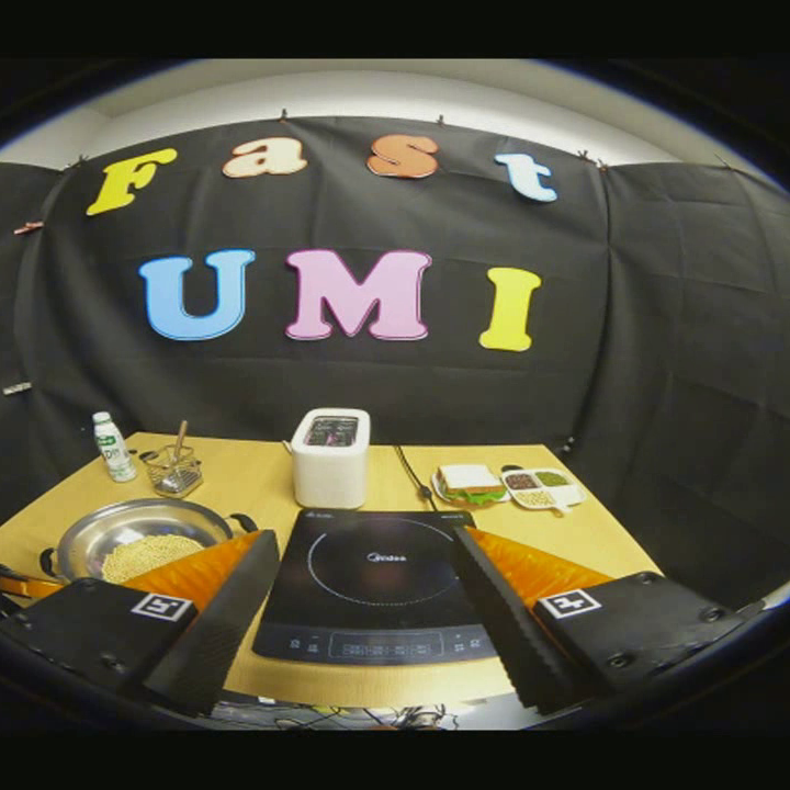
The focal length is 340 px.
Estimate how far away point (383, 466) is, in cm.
74.4
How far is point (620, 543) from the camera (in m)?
0.399
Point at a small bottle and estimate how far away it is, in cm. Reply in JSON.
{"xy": [105, 431], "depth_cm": 53.5}
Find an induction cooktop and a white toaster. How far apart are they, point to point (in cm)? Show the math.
Induction cooktop: at (369, 605), depth: about 32.1 cm
White toaster: at (330, 442), depth: about 55.6 cm
Offset in the image plane: about 20.5 cm
Depth offset = 55.6 - 32.1 = 23.5 cm
Straight-line distance = sqrt(offset in the image plane^2 + depth offset^2) = sqrt(20.5^2 + 23.5^2) = 31.2 cm
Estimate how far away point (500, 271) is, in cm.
72.9
